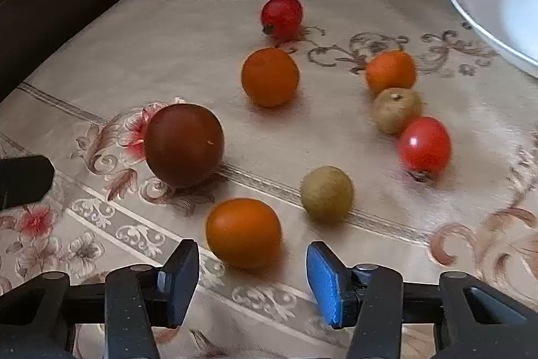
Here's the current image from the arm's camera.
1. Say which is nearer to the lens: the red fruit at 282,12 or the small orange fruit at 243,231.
The small orange fruit is nearer.
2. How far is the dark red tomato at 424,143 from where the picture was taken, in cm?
About 18.5 cm.
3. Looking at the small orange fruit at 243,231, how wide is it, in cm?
Best guess: 3.3 cm.
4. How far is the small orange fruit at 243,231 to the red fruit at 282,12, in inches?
6.7 in
